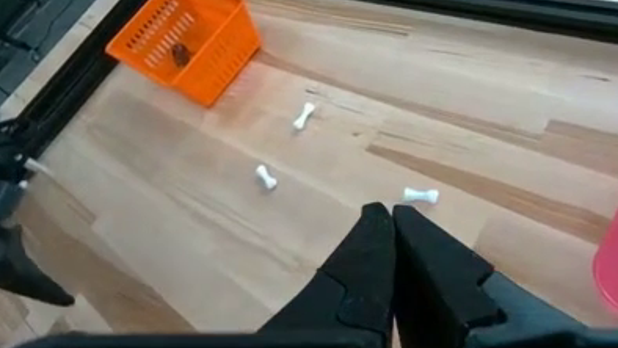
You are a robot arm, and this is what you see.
Q: The spot at pixel (10, 16) is how far from the camera?
(A) 7.63m (B) 5.01m (C) 2.16m (D) 3.29m
A: (D)
Q: Is the spot at pixel (7, 325) nearer than 0.64m to the camera or not?
(A) Yes (B) No
A: (A)
Q: Kindly provide the distance between the spot at pixel (465, 192) and the spot at pixel (10, 16).
(A) 1.90m (B) 7.24m (C) 3.71m
A: (C)
Q: Distance of the spot at pixel (145, 259) from the lens?
(A) 0.23m (B) 0.11m (C) 0.45m (D) 0.06m
A: (C)
Q: Which one is closer to the lens, the spot at pixel (465, 192) or the spot at pixel (428, 270), in this image?
(A) the spot at pixel (428, 270) (B) the spot at pixel (465, 192)
A: (A)
